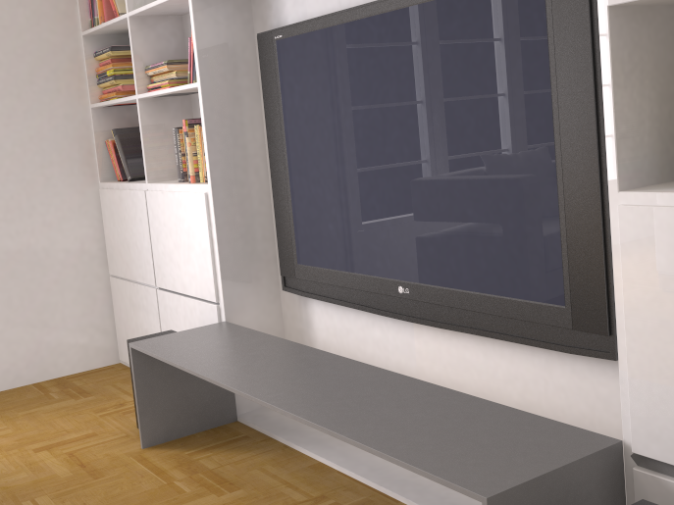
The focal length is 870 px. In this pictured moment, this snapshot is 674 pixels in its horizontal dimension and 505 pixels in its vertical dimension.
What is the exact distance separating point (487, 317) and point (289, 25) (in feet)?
4.54

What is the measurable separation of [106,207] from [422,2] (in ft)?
8.28

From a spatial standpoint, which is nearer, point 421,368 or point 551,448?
point 551,448

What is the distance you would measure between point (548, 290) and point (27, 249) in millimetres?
3018

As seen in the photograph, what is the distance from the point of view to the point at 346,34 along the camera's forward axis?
3009 mm

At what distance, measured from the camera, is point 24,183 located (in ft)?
14.7

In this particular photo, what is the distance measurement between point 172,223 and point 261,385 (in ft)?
4.70

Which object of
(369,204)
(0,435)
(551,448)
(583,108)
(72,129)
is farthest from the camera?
(72,129)

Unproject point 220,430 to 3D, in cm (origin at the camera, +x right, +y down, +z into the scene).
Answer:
(-49, 74, 363)

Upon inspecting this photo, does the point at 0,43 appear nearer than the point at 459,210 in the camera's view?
No

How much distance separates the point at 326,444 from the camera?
3.34m

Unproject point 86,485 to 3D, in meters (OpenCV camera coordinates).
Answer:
(-0.91, 0.85, 3.17)

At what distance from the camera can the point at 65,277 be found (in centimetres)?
463

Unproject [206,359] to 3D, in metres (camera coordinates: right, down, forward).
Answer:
(-0.47, 0.38, 3.10)

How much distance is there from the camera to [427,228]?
2.83 metres

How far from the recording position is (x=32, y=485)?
10.5 ft

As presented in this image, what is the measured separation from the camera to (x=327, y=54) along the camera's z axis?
3.12 metres

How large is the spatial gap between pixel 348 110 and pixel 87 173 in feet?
6.94

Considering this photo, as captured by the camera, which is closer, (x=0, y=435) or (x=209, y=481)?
(x=209, y=481)

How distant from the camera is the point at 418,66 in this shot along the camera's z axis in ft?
8.98

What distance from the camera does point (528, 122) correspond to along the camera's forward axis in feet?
7.91

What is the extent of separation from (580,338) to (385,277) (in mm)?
824

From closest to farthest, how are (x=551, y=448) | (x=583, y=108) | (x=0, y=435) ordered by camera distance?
(x=551, y=448) → (x=583, y=108) → (x=0, y=435)
